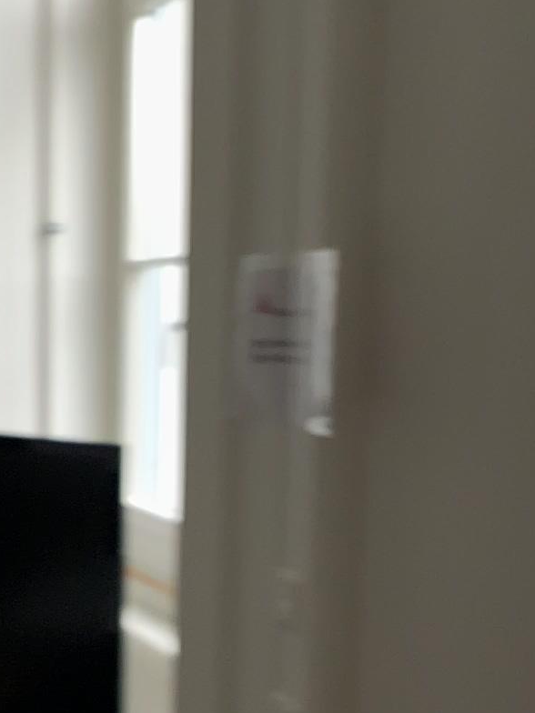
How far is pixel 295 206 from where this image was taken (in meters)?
2.26

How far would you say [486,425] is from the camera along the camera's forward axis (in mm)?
1721

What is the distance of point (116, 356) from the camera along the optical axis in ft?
15.1

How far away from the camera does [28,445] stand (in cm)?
315

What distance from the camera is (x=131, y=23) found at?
4594mm

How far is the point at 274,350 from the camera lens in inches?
87.4

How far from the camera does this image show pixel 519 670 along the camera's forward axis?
1626 millimetres

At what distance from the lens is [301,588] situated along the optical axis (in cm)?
207
